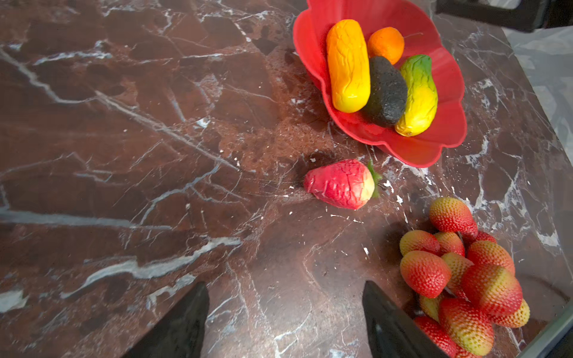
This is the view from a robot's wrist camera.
Which direction of camera yaw, left or right, would bring the red strawberry @ [492, 288] closer to the middle of the image? Right
Sweeping across the image from its left edge, which of the yellow-orange curved fruit @ [349, 66] or the red strawberry @ [492, 288] would the gripper draw level with first? The yellow-orange curved fruit
Going from the bottom of the image toward the top, which do you get to later: the red strawberry @ [492, 288] or the yellow-orange curved fruit @ [349, 66]? The yellow-orange curved fruit
If I poke the red scalloped fruit bowl @ [377, 14] on its right side, will it slide toward the centre of the photo? Yes
